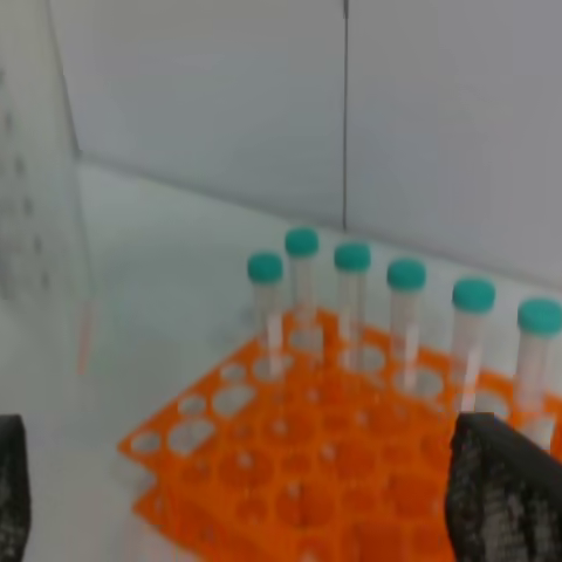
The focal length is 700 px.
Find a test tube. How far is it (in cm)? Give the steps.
Pixel: (539, 315)
Edge pixels: (537, 411), (541, 298)
Size in the image = sqrt((541 - 537)^2 + (411 - 298)^2) = 113 px
Physical size ≈ 5.9 cm
Distance = focal length * physical size / size in the image = 700 * 5.9 / 113 = 36.5 cm
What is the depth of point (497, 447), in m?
0.101
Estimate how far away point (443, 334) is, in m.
0.526
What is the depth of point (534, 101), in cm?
51.7
